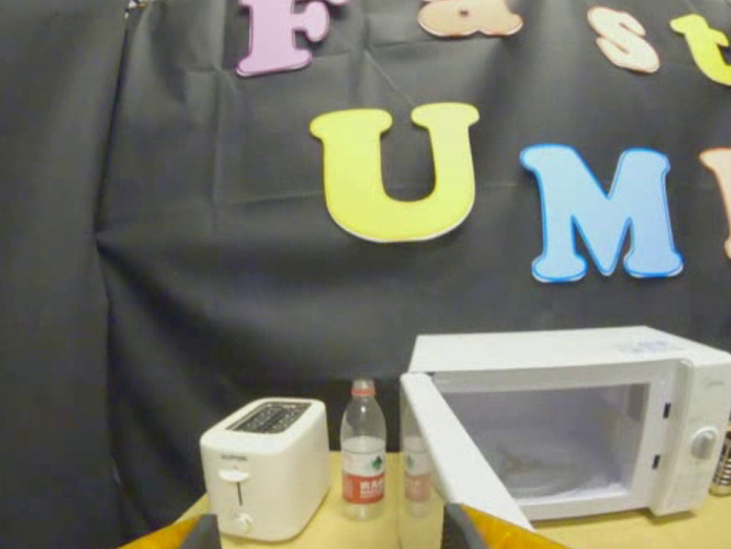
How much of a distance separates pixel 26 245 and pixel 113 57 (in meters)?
0.649

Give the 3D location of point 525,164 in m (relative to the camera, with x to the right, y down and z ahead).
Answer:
(0.335, -0.264, 0.893)

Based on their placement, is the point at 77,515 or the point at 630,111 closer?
the point at 77,515

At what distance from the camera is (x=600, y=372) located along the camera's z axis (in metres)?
0.482

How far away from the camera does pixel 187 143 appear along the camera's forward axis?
0.935 metres

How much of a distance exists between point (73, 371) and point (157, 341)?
8.17 inches

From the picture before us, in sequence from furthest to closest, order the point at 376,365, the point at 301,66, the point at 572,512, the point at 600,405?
the point at 301,66
the point at 376,365
the point at 600,405
the point at 572,512

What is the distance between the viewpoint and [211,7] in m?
1.025

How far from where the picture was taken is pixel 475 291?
0.878 meters

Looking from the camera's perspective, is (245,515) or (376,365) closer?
(245,515)

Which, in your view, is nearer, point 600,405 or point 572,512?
point 572,512

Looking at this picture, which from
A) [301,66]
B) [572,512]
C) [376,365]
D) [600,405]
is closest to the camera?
[572,512]

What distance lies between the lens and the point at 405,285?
89.4cm

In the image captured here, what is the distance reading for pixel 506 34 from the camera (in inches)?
37.45

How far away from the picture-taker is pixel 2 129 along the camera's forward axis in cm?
61.7

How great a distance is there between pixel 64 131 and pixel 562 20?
1.230 metres

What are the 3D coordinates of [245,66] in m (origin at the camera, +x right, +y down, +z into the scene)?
(-0.285, -0.600, 1.010)

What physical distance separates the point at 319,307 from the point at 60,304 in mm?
523

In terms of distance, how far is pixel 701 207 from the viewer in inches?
32.91

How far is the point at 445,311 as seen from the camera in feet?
2.881

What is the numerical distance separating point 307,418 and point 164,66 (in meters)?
1.038

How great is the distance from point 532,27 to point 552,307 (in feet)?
2.592

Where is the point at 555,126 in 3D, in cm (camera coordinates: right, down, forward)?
(42.2, -37.8, 90.4)
